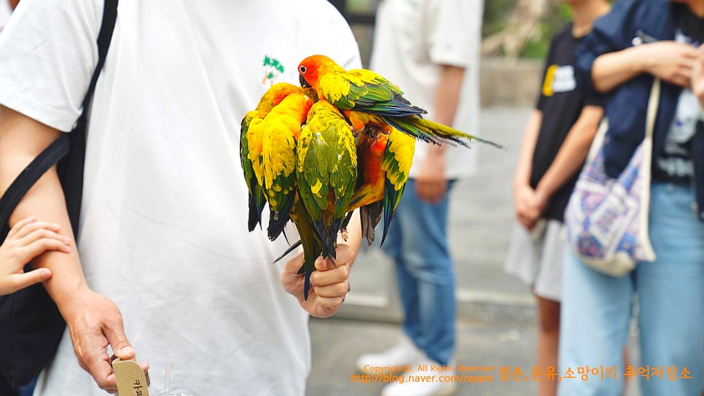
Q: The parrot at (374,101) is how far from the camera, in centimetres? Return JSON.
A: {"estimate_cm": 162.1}
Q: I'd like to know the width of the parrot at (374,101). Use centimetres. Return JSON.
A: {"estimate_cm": 8.8}
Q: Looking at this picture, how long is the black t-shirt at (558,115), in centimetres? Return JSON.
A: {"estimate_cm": 55.7}
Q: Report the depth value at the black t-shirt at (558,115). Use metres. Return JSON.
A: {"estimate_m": 3.139}
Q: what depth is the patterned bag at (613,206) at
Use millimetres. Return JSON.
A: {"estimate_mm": 2611}
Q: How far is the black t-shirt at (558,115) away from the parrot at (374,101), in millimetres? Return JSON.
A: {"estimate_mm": 1621}
